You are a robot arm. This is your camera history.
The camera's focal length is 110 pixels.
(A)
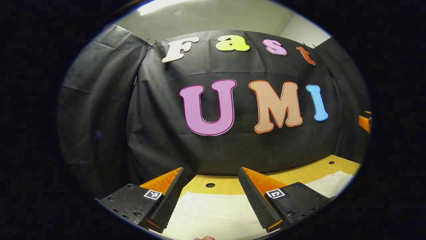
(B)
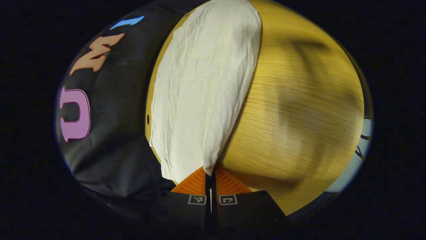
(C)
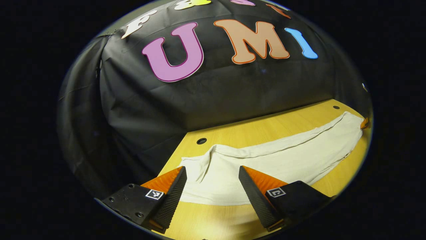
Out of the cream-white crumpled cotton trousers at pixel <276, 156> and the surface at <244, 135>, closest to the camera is the cream-white crumpled cotton trousers at pixel <276, 156>.
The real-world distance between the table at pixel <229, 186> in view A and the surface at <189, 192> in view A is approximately 21.8 centimetres.
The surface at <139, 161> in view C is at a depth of 61.1 centimetres.
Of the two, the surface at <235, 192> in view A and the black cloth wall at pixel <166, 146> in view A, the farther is the black cloth wall at pixel <166, 146> in view A.
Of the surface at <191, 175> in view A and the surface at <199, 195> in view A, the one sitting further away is the surface at <191, 175> in view A.
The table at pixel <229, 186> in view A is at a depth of 47.4 centimetres.
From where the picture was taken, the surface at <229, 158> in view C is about 31.5 centimetres away.
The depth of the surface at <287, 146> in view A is 47.0 centimetres.
